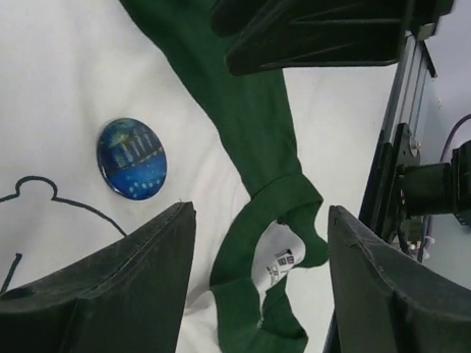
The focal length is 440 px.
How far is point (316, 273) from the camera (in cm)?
37.3
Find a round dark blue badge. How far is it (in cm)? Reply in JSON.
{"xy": [132, 157], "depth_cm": 22.9}
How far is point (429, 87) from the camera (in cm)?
74.5
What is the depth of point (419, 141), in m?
0.651
